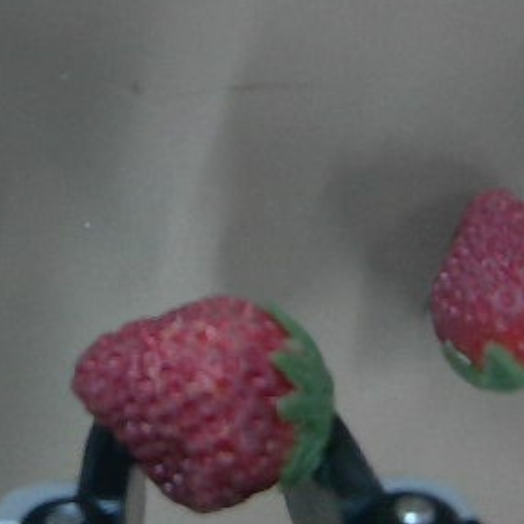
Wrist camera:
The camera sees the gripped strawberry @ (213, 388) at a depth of 12.0 centimeters.
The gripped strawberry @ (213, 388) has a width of 3.3 centimeters.
